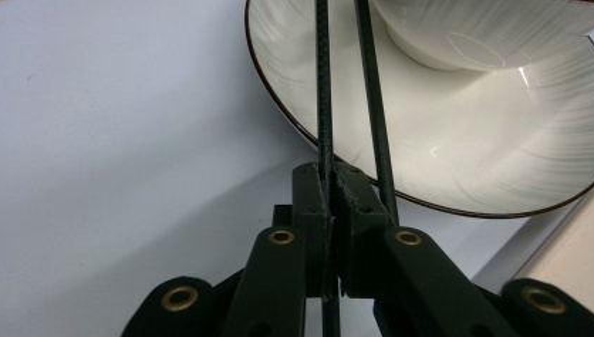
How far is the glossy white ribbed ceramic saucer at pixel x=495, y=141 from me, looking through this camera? 0.154 metres.
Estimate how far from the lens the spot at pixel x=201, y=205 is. 0.128 metres.
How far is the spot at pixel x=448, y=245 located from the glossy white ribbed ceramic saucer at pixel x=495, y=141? 0.061 metres.
